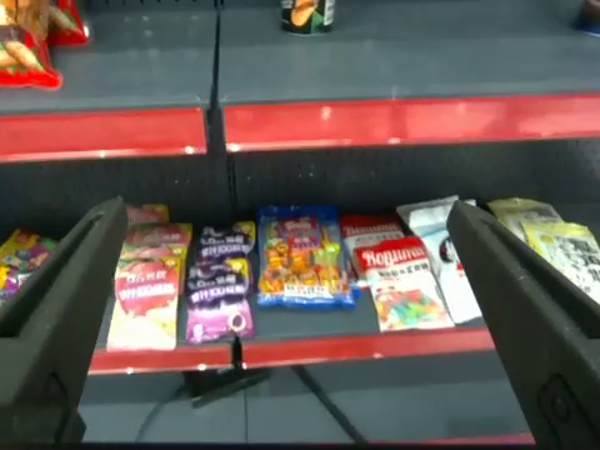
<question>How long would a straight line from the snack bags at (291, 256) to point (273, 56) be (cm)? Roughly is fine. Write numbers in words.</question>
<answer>Thirty-seven centimetres</answer>
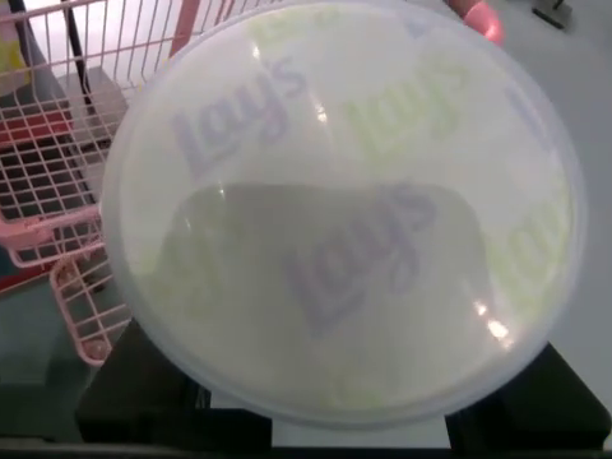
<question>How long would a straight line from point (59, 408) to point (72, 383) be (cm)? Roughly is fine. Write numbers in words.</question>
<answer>Six centimetres</answer>
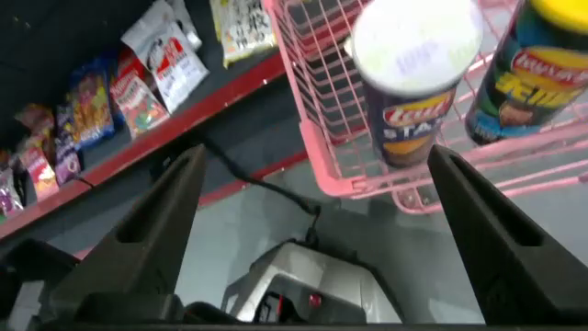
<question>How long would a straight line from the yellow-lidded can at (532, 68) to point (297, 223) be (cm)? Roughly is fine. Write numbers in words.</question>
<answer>Ninety-two centimetres</answer>
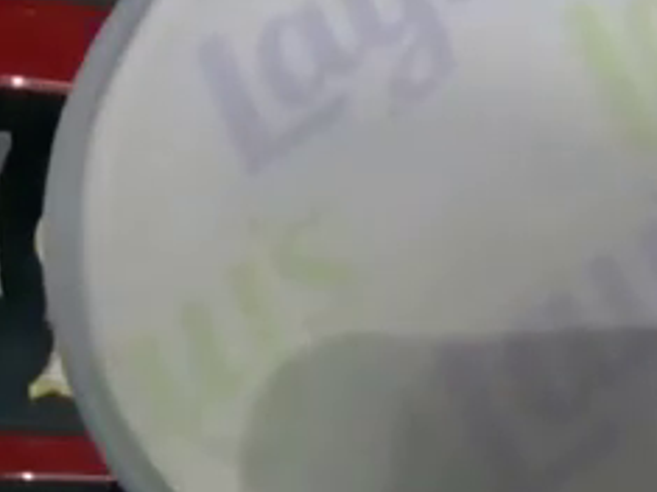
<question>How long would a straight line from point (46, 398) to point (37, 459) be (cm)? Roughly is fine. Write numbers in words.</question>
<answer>Five centimetres</answer>
